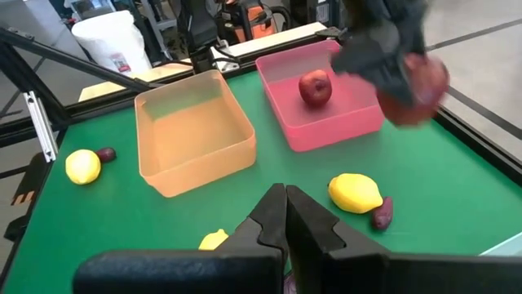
> Give the horizontal offset in the image from the fingertips to the red apple located at column 314, row 82. (Unit: mm) Answer in JSON. Count right as positive.
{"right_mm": 89}
> What's the forward offset of the red apple located at column 314, row 82 from the fingertips along the tool axis, in mm? Answer in JSON.
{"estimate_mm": 426}
